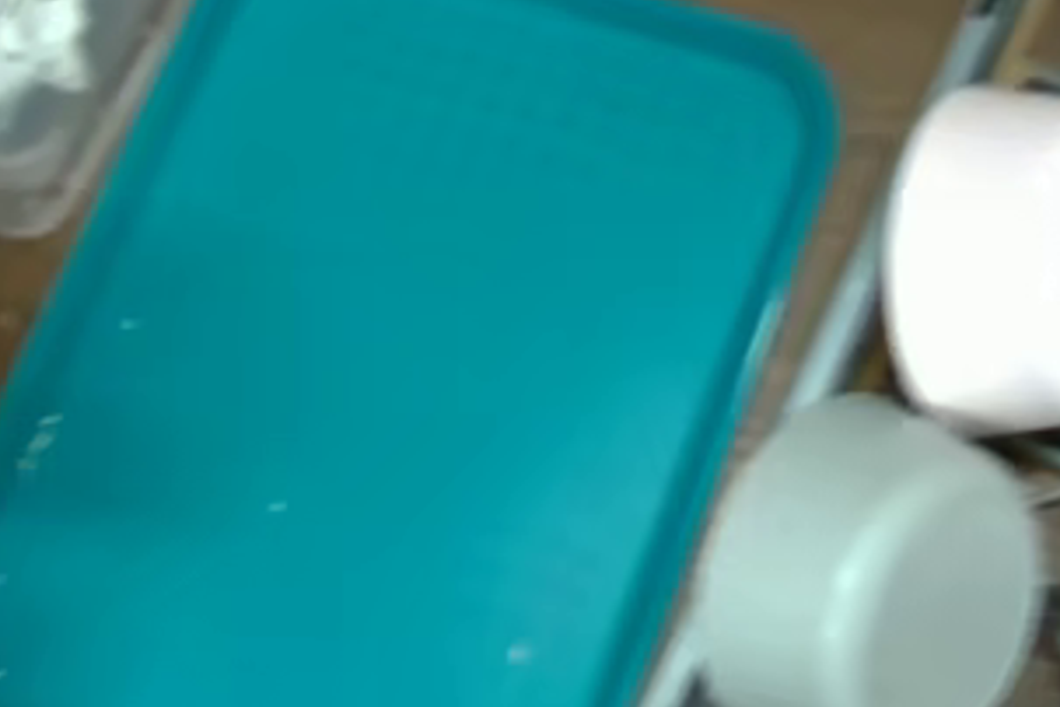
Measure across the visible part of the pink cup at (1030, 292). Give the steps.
Actual size ≈ 10.3 cm
Edges: (1030, 92), (1030, 428)
Size in the image = 428 - 92 = 336 px
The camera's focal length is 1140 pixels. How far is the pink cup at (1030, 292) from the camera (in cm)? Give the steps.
Distance from the camera = focal length × actual size / size in the image = 1140 × 10.3 / 336 = 34.9 cm
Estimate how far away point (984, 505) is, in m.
0.327
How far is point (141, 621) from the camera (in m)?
0.474
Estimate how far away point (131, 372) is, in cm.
50.1
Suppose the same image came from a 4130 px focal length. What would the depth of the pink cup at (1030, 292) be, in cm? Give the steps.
Distance from the camera = focal length × actual size / size in the image = 4130 × 10.3 / 336 = 126.6 cm
